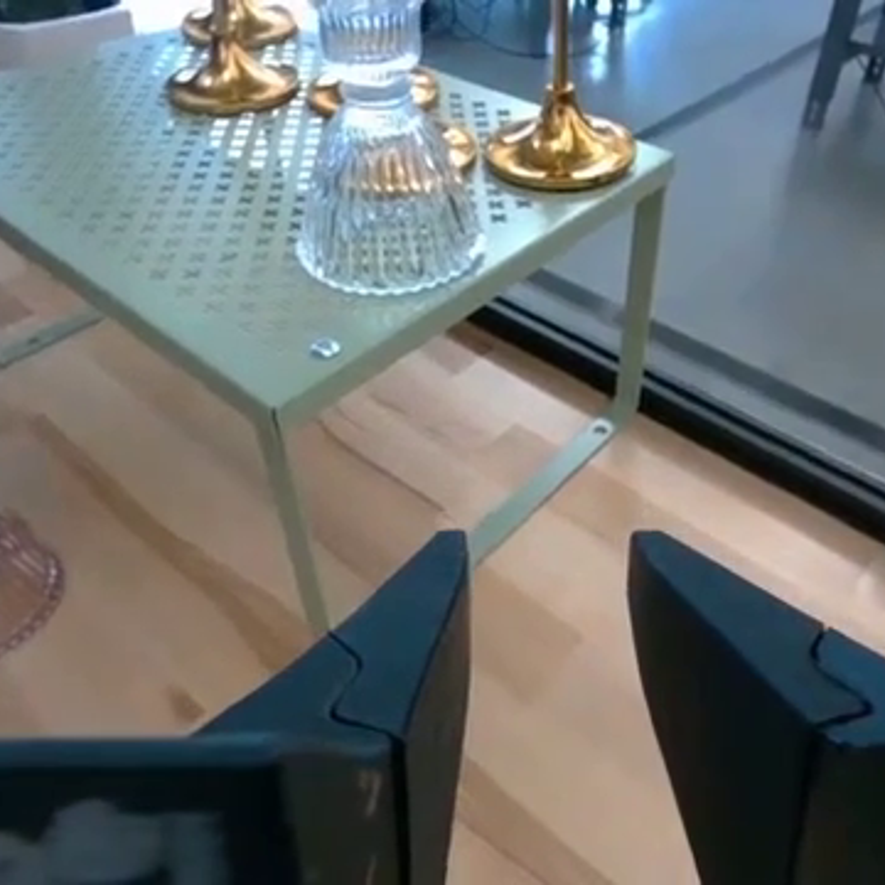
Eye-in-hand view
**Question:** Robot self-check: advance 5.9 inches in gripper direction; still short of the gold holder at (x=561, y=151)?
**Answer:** yes

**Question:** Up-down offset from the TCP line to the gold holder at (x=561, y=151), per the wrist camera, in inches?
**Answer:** up 2.0 inches

